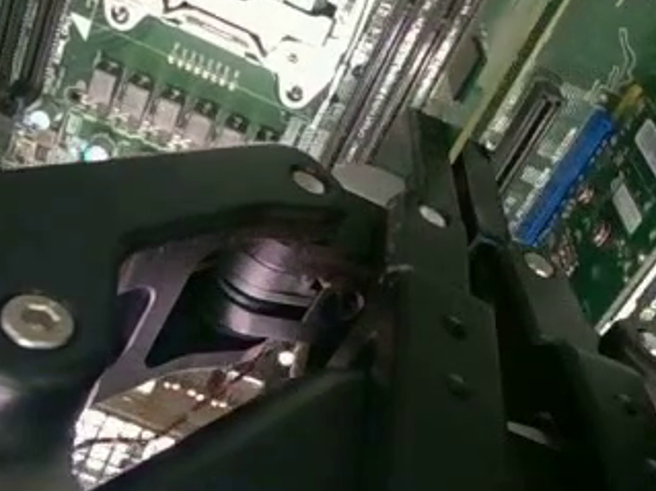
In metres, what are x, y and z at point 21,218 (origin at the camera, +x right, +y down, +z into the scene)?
(-0.030, -0.003, 0.083)

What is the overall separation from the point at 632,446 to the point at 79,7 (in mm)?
210

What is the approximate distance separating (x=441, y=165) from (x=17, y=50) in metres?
0.164

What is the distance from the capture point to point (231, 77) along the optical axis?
0.249 meters

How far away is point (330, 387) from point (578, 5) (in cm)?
17.8

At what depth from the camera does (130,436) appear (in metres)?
0.273

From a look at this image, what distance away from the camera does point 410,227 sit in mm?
118

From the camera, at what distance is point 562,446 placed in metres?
0.091

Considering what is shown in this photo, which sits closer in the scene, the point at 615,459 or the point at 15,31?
the point at 615,459

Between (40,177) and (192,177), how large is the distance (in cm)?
2.0

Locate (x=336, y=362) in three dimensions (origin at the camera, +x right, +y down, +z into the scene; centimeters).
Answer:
(0.1, 1.5, 10.3)

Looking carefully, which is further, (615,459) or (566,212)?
(566,212)

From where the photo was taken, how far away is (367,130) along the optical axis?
0.251 m

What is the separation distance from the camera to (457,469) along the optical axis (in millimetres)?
73

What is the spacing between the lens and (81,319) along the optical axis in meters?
0.075

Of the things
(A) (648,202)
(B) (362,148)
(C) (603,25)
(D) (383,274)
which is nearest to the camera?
(D) (383,274)

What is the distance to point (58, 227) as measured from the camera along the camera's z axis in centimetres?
8.4

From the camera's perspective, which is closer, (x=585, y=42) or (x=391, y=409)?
(x=391, y=409)

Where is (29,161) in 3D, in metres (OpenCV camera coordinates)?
(-0.098, -0.028, 0.272)

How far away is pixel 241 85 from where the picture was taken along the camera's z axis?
0.820 feet

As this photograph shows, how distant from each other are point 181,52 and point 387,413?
7.52 inches

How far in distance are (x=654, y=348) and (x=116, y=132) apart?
19.2 centimetres

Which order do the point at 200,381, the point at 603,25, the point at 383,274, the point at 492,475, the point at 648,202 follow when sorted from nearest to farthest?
the point at 492,475, the point at 383,274, the point at 648,202, the point at 603,25, the point at 200,381
